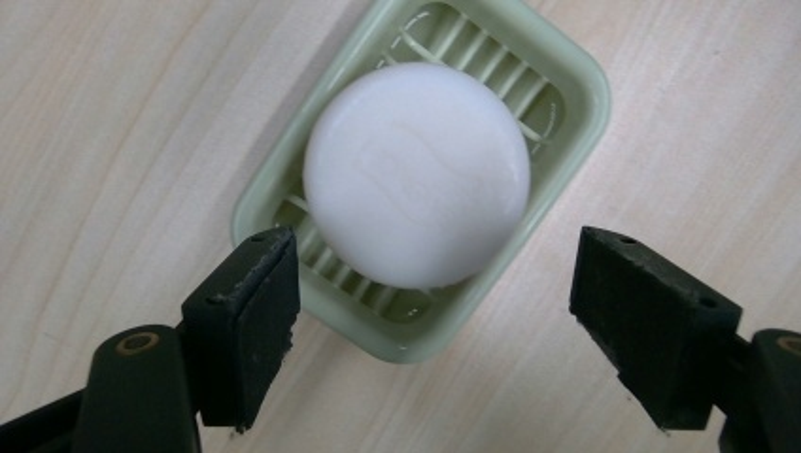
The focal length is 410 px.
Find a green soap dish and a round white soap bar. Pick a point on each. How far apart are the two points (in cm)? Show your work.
Green soap dish: at (577, 89), depth ≈ 13.4 cm
Round white soap bar: at (416, 174), depth ≈ 11.4 cm
Gap across the image ≈ 6.1 cm
Depth gap = 13.4 − 11.4 = 2.0 cm
Total distance = √(gap across the image² + depth gap²) = √(6.1² + 2.0²) = 6.4 cm
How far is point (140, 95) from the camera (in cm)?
15.6
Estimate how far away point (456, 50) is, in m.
0.145
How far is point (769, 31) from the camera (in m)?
0.161
